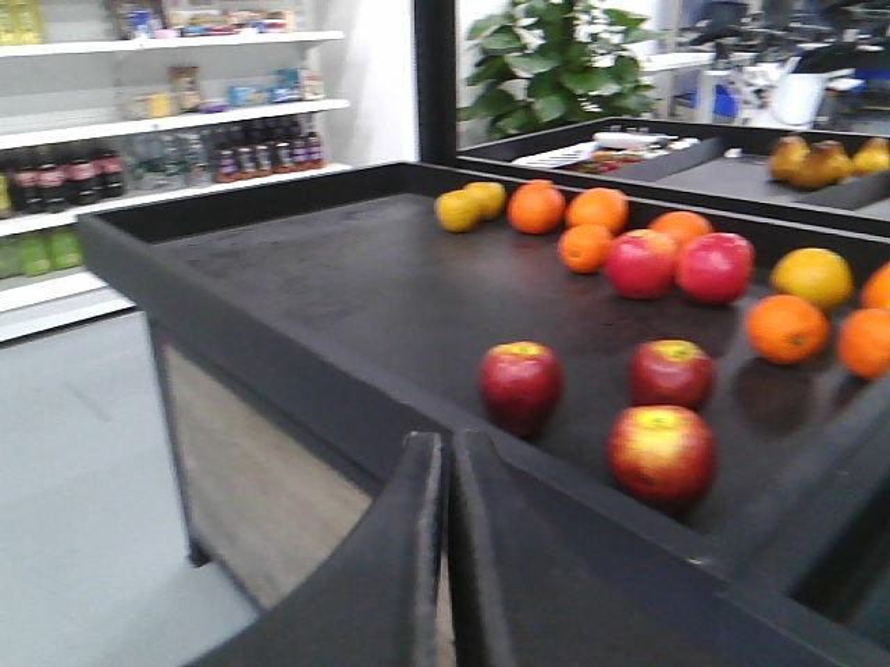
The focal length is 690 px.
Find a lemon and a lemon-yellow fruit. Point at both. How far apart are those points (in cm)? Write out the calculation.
Lemon: pixel (814, 274), depth: about 81.8 cm
Lemon-yellow fruit: pixel (492, 193), depth: about 130.8 cm
Difference across the image: about 38.6 cm
Depth difference = 130.8 - 81.8 = 49.0 cm
Total distance = sqrt(difference across the image^2 + depth difference^2) = sqrt(38.6^2 + 49.0^2) = 62.4 cm
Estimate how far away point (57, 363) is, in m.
2.389
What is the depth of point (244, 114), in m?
3.006
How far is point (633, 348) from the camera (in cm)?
78.8
